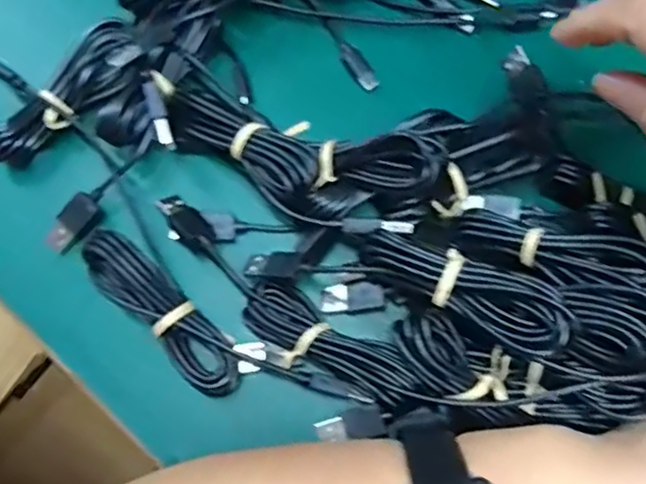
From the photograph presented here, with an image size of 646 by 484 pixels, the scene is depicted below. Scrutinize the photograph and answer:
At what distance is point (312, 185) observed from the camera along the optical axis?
11.81 inches

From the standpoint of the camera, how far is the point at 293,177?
0.941 feet

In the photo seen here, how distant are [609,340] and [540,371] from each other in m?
0.031

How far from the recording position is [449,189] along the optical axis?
0.310 meters

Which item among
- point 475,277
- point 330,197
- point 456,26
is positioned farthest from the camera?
point 456,26

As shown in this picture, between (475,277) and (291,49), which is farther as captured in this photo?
(291,49)

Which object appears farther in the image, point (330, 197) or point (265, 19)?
point (265, 19)

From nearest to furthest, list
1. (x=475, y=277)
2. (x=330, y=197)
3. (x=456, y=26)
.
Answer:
(x=475, y=277) < (x=330, y=197) < (x=456, y=26)

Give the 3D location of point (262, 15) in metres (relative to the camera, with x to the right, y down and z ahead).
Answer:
(-0.032, -0.120, 0.343)

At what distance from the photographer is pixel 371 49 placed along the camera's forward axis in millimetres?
351

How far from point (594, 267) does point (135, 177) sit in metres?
0.215

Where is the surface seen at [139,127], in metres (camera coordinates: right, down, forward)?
(-0.089, -0.055, 0.313)

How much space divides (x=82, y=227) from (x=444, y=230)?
0.571 ft

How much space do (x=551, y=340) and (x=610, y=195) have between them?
0.089 m

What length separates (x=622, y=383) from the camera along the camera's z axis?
269 millimetres

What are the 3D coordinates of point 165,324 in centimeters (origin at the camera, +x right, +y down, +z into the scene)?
(-7.0, 3.7, 28.7)

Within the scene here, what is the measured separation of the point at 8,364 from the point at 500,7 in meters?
0.330

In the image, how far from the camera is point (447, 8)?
13.55 inches

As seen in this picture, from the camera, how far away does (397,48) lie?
35.1cm

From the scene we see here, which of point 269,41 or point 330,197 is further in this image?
point 269,41

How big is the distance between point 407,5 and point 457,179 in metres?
0.103

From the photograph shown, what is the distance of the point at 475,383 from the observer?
10.54 inches

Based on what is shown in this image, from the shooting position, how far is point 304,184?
0.287 metres
